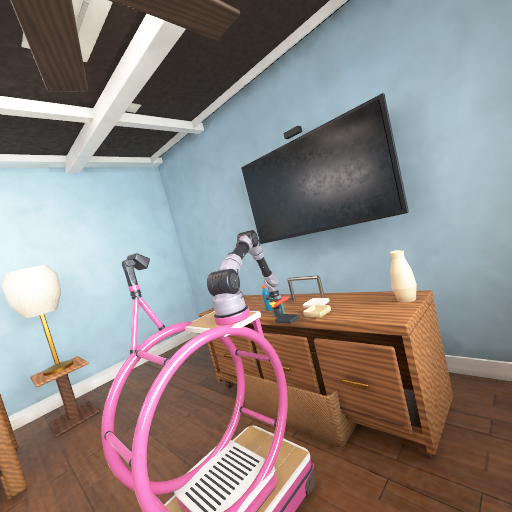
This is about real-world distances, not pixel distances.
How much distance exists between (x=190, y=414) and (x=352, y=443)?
1392 millimetres

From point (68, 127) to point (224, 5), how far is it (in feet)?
8.18

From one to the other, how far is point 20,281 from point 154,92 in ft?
7.22

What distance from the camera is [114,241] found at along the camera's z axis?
4.08m

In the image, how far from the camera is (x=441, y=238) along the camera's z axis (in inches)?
84.77

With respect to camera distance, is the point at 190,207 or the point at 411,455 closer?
the point at 411,455

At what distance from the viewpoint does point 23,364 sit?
3222 millimetres

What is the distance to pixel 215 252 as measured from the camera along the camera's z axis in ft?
13.64

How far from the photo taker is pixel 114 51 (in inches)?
83.67

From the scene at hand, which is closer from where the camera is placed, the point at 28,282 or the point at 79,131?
the point at 28,282

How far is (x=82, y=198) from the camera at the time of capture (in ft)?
12.64

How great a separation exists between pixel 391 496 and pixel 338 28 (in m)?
3.21

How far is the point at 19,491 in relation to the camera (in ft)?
6.49

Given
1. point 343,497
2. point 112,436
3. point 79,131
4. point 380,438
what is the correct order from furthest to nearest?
point 79,131, point 380,438, point 343,497, point 112,436

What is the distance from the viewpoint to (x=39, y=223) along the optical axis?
3484 millimetres

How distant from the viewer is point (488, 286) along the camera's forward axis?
2.02 meters

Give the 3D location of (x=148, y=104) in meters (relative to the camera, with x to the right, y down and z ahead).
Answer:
(-1.146, -1.615, 2.961)

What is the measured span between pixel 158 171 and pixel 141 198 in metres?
0.60

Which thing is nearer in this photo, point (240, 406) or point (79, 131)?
point (240, 406)

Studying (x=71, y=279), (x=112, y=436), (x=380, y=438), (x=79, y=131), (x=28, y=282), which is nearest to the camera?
(x=112, y=436)

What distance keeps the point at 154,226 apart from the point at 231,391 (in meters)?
2.96

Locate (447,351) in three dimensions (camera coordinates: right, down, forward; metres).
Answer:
(1.590, 0.793, 2.307)

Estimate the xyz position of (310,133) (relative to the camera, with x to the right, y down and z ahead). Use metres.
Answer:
(0.476, -1.069, 2.424)
